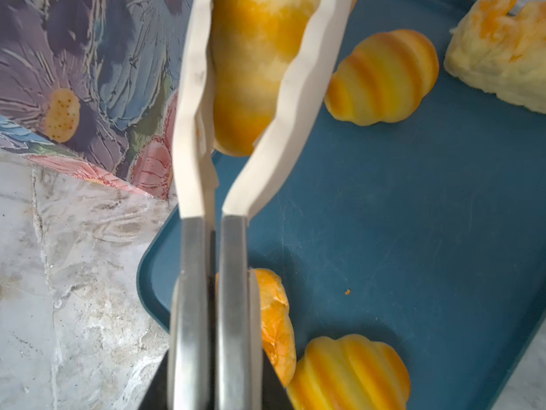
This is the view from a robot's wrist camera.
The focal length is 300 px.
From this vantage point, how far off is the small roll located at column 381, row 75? 0.248 metres.
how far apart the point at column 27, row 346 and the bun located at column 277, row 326 0.250 metres.
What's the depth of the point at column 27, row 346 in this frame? 0.253 metres.
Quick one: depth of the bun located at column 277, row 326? 0.216 metres.
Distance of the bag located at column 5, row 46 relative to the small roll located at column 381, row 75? 0.243 metres.
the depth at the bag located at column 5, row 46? 0.090 metres.
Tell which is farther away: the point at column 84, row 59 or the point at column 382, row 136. The point at column 382, row 136.
